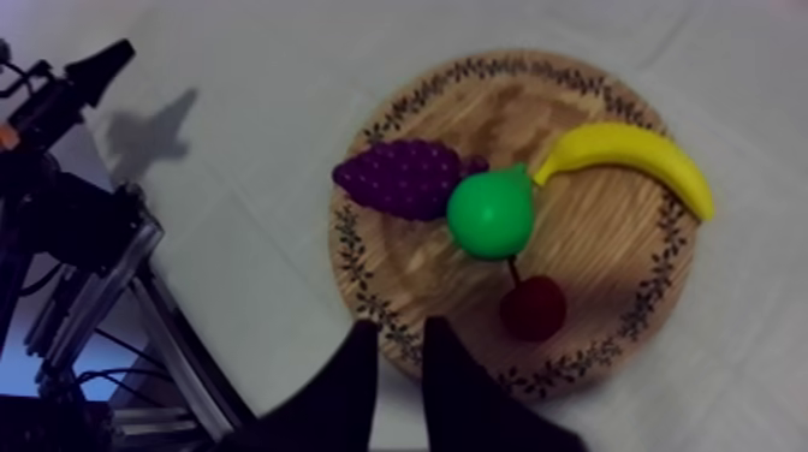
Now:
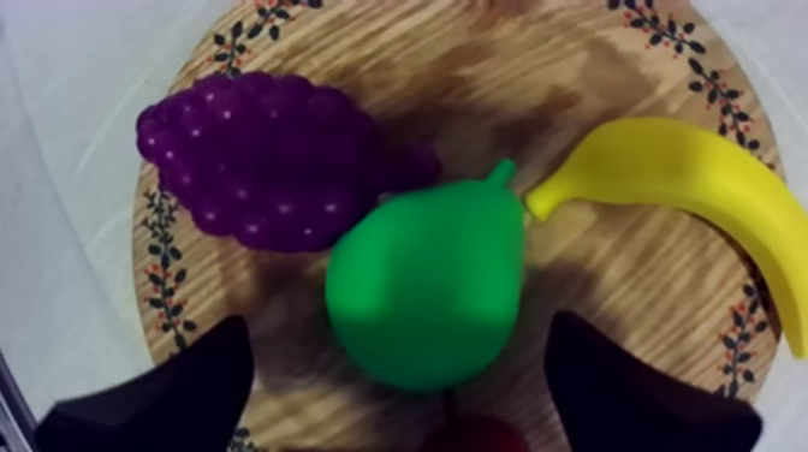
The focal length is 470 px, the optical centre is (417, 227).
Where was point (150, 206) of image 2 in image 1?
[340, 218]
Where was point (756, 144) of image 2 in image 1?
[650, 125]
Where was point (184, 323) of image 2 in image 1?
[365, 274]
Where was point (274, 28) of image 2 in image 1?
[397, 124]
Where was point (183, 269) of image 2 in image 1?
[362, 246]
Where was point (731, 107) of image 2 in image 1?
[631, 112]
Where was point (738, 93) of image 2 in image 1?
[633, 103]
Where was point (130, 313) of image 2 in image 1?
[327, 283]
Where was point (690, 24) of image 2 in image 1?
[601, 77]
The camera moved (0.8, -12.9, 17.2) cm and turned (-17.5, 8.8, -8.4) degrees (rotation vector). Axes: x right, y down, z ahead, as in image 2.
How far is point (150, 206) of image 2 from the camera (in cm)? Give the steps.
In image 1: (340, 218)
Lens distortion: too large to triangulate
Estimated depth ~ 19.0 cm
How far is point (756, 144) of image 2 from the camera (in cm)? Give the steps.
In image 1: (650, 125)
Lens distortion: too large to triangulate
Estimated depth ~ 16.6 cm
